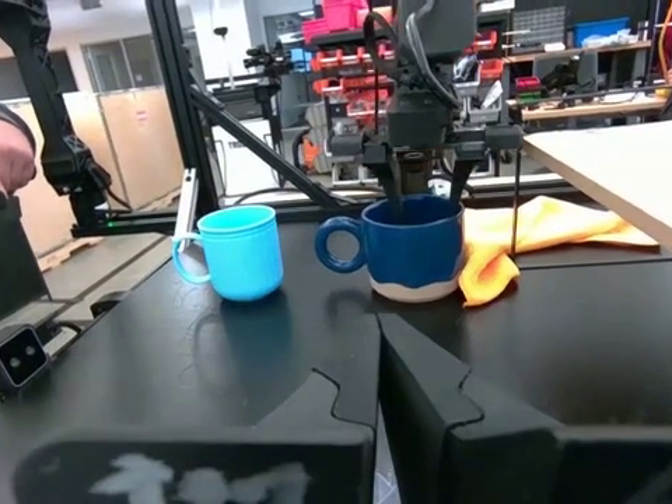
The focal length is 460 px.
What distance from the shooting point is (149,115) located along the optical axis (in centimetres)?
372.7

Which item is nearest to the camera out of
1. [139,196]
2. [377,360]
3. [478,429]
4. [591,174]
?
[478,429]

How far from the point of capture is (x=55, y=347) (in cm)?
48.7

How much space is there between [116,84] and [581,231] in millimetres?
4357

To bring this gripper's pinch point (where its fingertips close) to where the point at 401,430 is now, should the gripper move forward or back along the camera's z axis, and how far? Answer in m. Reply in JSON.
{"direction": "back", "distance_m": 0.029}

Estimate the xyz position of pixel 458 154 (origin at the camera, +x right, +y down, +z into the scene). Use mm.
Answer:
(118, -94, 437)

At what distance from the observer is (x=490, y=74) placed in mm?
2256

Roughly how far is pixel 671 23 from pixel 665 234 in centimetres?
372.8

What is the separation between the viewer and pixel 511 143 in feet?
1.357

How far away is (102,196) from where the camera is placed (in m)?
0.844

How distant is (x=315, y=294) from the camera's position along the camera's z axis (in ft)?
1.698

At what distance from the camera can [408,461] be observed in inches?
3.03

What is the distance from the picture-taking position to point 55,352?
1.510ft

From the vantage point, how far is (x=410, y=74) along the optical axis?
40.9cm

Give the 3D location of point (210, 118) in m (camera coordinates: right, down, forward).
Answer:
(-0.211, -0.225, 0.757)

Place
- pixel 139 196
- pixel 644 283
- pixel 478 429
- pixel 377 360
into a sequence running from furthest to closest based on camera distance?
pixel 139 196 > pixel 644 283 > pixel 377 360 > pixel 478 429

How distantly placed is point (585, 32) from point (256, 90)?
2.301 metres

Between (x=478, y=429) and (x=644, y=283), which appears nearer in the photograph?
(x=478, y=429)

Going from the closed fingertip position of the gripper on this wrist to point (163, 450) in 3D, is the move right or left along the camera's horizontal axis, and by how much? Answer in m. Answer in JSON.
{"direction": "left", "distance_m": 0.023}

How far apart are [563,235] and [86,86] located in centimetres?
442.5

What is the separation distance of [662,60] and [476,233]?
11.110ft

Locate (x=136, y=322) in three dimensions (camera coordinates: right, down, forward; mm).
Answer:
(-223, 79, 503)

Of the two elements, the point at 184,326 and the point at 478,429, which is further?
the point at 184,326

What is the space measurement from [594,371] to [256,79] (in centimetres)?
321.7

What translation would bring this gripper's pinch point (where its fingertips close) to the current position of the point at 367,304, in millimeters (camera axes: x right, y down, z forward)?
(24, 37, 373)

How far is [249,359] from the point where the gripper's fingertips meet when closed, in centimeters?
32.7
